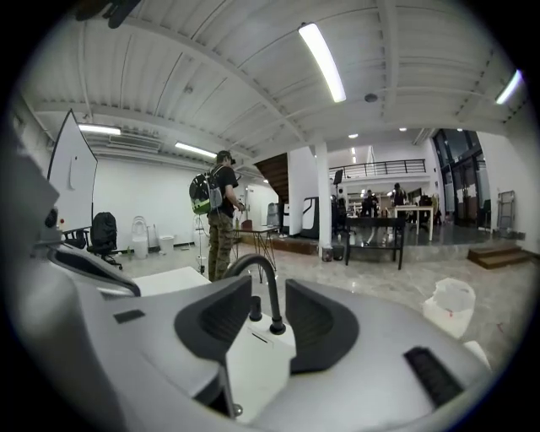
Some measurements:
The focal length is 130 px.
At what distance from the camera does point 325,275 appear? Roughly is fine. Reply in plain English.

6 feet from the camera.

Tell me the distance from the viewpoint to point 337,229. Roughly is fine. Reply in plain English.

Its depth is about 11 feet.

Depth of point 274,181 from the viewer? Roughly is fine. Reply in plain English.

Around 15 feet.

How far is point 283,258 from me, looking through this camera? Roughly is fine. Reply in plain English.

I'd say 9 feet.

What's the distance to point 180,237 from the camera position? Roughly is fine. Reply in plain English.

Approximately 11 feet.

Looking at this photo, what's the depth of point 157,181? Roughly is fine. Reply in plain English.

The depth is 10 feet.

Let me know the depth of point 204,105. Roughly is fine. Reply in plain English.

Looks like 6 feet.

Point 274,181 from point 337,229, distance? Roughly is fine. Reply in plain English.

approx 9 feet

